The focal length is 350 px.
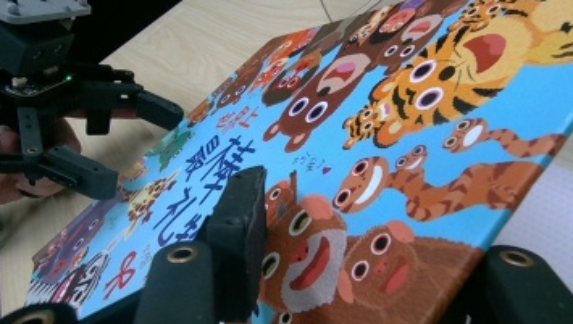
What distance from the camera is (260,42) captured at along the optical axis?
1.163ft

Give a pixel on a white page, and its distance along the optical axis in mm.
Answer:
[568,215], 148 mm

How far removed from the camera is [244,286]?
7.6 centimetres

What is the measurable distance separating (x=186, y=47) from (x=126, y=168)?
6.95 inches

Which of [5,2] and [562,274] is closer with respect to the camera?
[562,274]

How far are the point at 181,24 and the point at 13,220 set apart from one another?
0.296 meters

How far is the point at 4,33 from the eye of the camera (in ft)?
0.709

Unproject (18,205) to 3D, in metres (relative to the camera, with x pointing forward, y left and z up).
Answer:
(0.344, 0.260, -0.042)

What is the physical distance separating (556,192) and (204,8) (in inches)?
17.78

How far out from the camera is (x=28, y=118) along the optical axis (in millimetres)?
229

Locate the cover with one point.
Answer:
[405,142]

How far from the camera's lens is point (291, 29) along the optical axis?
0.345m

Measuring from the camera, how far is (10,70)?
0.228 meters

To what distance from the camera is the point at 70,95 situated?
0.266 metres

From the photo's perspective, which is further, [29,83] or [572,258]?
[29,83]

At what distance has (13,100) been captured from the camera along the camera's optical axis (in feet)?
0.764

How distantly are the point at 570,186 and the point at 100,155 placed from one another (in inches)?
14.30

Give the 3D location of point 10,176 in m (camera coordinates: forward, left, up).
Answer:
(0.284, 0.220, -0.012)

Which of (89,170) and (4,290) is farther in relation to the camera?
(4,290)
